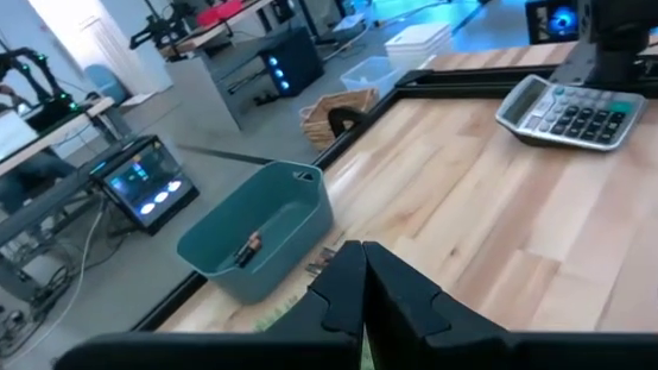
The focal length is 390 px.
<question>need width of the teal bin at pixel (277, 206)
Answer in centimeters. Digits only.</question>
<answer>19.9</answer>
